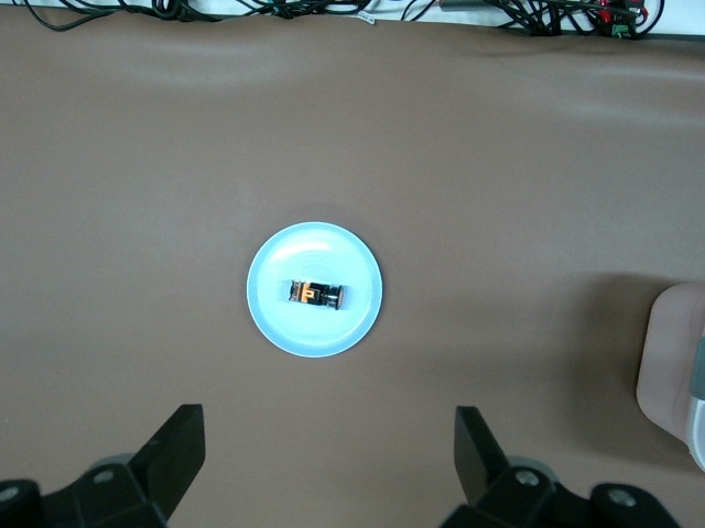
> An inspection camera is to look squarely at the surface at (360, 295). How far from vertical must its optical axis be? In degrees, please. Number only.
6
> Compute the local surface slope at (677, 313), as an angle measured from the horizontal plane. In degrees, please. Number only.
82
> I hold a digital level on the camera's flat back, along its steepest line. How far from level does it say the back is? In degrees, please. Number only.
3
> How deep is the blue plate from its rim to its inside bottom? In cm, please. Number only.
1
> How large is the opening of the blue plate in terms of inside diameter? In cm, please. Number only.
17
